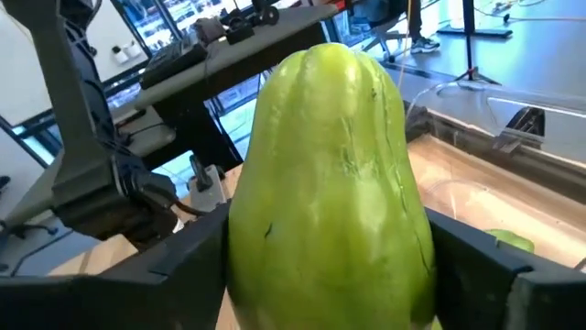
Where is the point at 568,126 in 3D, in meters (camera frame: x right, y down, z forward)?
(0.269, -0.040, 0.294)

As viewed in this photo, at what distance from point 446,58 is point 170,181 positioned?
273.8 cm

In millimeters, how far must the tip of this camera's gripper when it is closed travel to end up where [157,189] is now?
260

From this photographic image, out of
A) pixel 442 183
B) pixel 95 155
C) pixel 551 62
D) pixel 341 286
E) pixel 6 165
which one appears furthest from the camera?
pixel 6 165

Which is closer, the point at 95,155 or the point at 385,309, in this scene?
the point at 385,309

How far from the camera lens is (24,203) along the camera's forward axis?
0.618 metres

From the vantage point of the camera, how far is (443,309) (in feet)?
0.274

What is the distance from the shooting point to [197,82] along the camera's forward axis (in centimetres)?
64.8

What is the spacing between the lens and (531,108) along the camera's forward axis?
32.8cm

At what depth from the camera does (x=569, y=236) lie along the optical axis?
0.234 metres

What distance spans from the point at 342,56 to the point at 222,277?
0.073 m

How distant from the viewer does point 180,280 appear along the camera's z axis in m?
0.065

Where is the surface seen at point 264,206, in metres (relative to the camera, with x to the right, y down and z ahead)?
(-0.009, 0.011, 0.079)

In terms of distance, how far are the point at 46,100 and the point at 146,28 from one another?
39.58 inches

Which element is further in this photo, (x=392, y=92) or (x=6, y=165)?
(x=6, y=165)

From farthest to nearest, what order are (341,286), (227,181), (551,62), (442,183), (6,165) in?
(6,165), (551,62), (227,181), (442,183), (341,286)

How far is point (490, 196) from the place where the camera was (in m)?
0.290

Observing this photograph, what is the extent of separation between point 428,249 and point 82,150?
12.84 inches

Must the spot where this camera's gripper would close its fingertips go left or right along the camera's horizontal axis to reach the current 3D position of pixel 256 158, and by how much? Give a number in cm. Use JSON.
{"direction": "left", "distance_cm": 2.2}

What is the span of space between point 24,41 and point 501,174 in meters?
3.103

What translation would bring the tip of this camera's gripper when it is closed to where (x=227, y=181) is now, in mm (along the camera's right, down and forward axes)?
(-122, 4, 362)

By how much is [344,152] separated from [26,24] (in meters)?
0.417

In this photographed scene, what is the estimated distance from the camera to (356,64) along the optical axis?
81 millimetres

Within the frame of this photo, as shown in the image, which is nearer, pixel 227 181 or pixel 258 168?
pixel 258 168

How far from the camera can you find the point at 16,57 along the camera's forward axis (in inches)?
87.86

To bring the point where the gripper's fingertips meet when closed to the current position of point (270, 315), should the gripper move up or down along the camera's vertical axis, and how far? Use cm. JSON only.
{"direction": "down", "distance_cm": 2.0}

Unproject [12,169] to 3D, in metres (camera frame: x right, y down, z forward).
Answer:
(-2.492, 0.021, 2.573)
